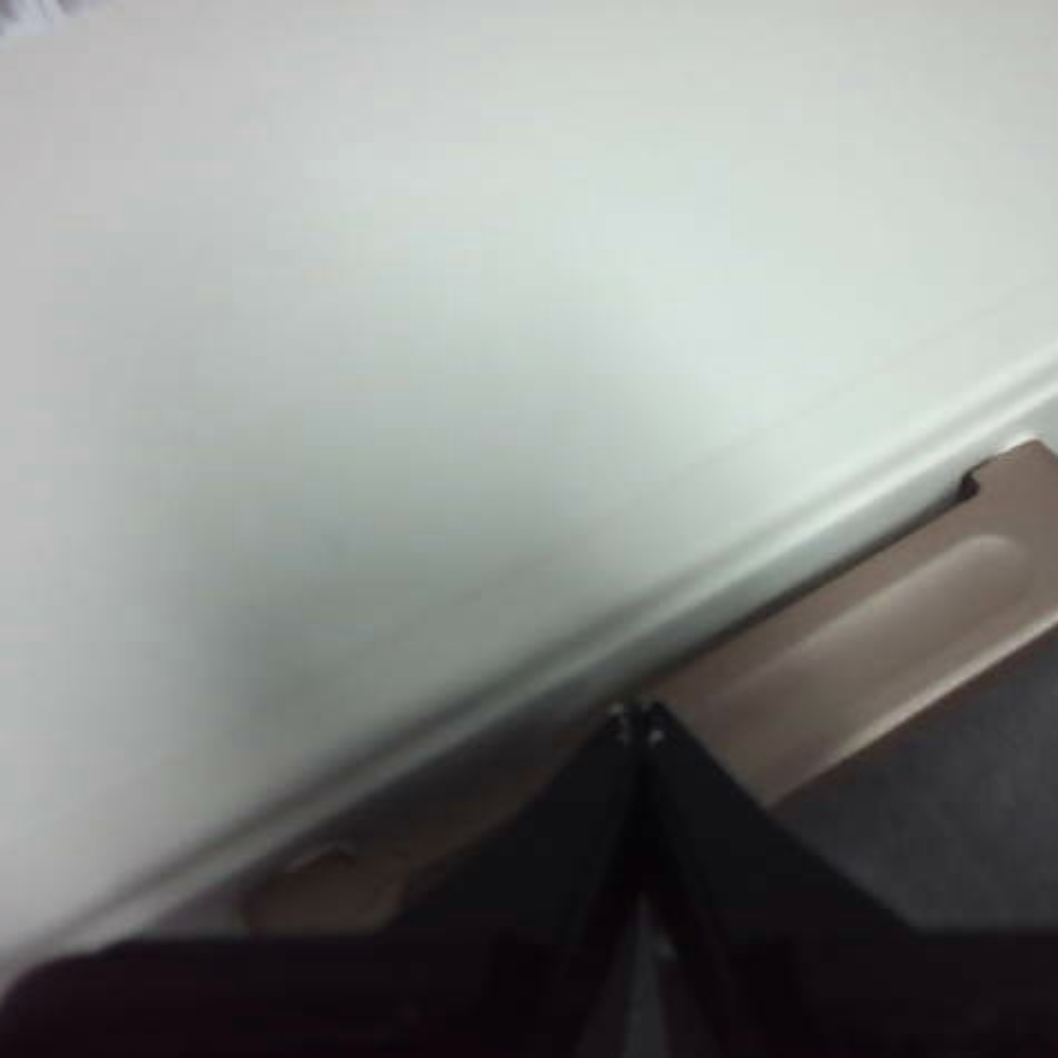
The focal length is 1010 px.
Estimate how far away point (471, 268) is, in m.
0.16
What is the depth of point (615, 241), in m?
0.16
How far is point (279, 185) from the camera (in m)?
0.18
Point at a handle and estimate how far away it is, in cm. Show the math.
Pixel: (805, 689)
Edges: (866, 561), (953, 691)
Size in the image = √((953 − 866)² + (691 − 561)²) = 156 px
Real size ≈ 2.2 cm
Distance from the camera = focal length × real size ÷ size in the image = 1010 × 2.2 ÷ 156 = 14.2 cm
